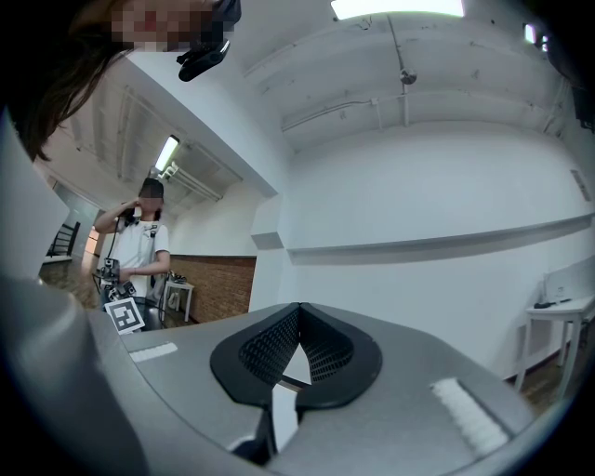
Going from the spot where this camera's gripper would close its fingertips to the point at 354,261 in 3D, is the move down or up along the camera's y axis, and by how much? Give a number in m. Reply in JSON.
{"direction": "down", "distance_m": 0.194}

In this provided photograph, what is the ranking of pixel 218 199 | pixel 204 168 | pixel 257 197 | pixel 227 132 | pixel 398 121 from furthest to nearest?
pixel 218 199 → pixel 204 168 → pixel 257 197 → pixel 398 121 → pixel 227 132

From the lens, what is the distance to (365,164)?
1394mm

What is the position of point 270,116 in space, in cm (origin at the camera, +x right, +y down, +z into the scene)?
(-39.7, -163.1, 156.6)

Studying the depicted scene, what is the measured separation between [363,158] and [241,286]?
2324 mm

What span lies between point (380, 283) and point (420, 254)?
1.426 ft

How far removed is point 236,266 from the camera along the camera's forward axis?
2080 mm

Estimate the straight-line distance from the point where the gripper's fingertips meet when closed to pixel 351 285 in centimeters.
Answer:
126.0

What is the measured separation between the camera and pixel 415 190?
1.04 meters

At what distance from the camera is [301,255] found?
1.56m

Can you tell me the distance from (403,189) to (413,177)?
7.28 inches

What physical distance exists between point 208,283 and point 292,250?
6.375 ft

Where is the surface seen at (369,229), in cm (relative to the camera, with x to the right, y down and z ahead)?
(61.4, -5.6, 114.8)

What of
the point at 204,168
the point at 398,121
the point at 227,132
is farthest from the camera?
the point at 204,168

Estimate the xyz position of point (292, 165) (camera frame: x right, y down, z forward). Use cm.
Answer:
(-10.2, -108.0, 201.3)

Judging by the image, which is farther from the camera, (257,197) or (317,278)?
(257,197)

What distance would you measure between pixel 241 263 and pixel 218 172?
2041 millimetres

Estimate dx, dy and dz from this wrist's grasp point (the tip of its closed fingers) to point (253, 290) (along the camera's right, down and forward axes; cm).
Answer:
(-51.5, 57.6, 139.7)

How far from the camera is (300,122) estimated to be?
162.7 centimetres

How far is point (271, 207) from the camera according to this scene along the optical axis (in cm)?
160.7

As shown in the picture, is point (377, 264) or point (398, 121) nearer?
point (377, 264)

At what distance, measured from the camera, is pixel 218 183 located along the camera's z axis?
2.94 metres

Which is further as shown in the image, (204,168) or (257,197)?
(204,168)

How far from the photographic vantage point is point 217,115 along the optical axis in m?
0.90

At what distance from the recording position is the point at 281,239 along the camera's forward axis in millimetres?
1459

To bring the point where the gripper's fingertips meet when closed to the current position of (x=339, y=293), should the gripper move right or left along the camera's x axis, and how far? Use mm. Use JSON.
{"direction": "right", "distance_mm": 385}

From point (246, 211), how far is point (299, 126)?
154.6 centimetres
